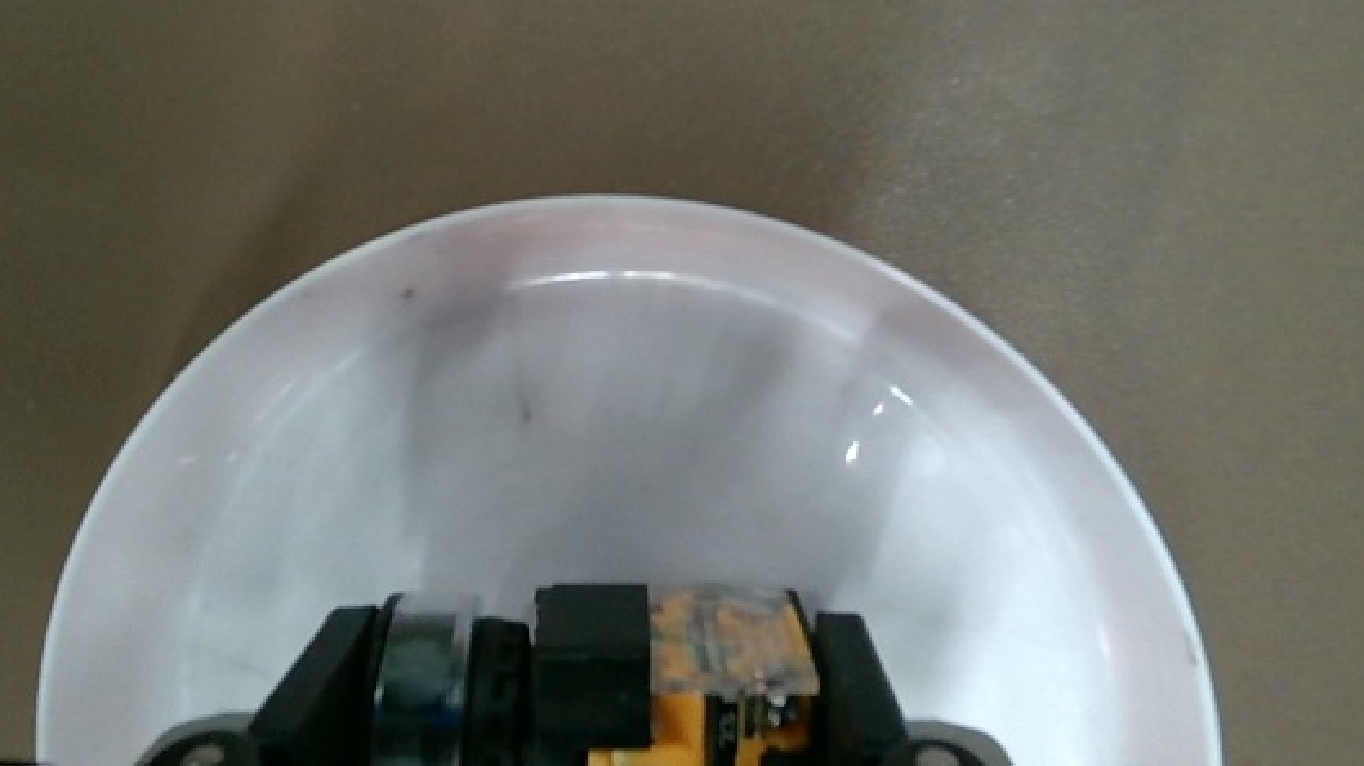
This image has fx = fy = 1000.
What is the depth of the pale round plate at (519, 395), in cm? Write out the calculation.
True size ≈ 16.4 cm
Edge pixels: (98, 493), (1140, 505)
Size in the image = √((1140 − 98)² + (505 − 493)²) = 1042 px
Distance = focal length × true size ÷ size in the image = 1000 × 16.4 ÷ 1042 = 15.7 cm
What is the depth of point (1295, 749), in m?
0.168
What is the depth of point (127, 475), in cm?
16.2
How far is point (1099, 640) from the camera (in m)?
0.159
